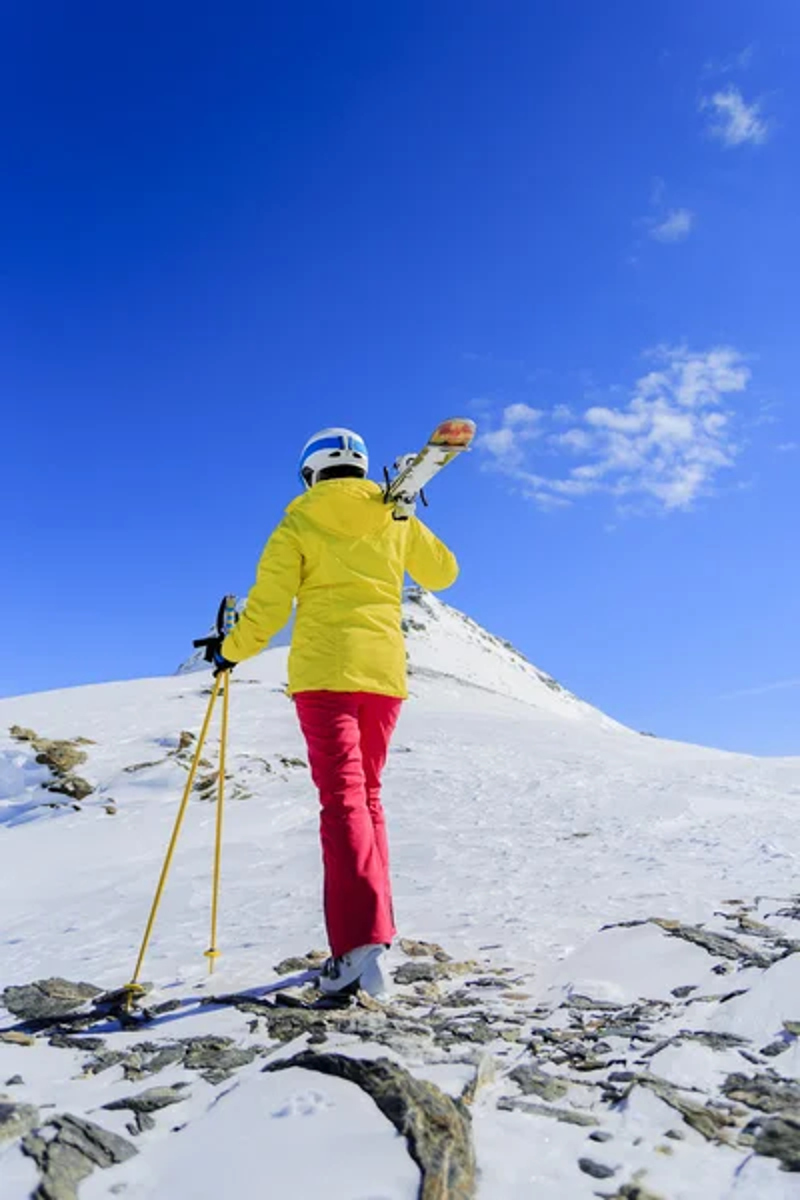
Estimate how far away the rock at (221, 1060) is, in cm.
329.7
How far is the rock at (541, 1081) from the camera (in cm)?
283.4
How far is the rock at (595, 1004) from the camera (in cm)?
378.3
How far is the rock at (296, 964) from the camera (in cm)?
487.9
